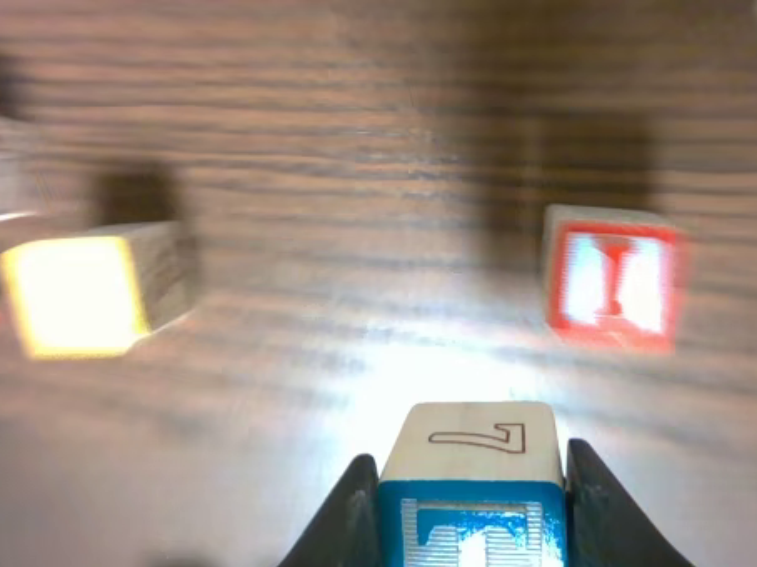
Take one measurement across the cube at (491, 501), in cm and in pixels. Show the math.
Real size ~ 2.7 cm
Edges: (379, 501), (564, 501)
Size in the image = 564 - 379 = 185 px
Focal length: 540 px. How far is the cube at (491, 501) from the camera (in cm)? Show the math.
Depth = focal length * real size / size in the image = 540 * 2.7 / 185 = 7.9 cm
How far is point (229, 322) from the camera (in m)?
0.173
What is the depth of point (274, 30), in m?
0.148
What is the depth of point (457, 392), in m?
0.173
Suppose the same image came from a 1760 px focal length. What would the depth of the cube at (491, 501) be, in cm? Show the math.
Depth = focal length * real size / size in the image = 1760 * 2.7 / 185 = 25.7 cm
